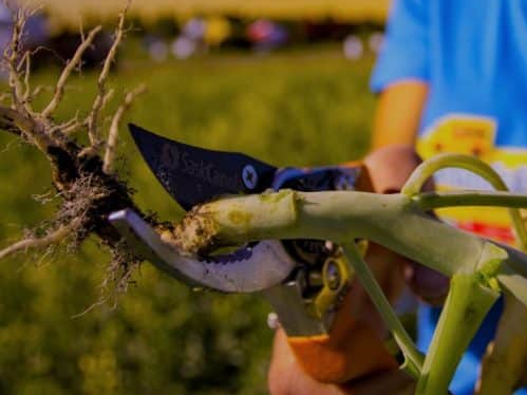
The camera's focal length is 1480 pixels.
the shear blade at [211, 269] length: 75 mm
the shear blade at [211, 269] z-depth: 590 mm
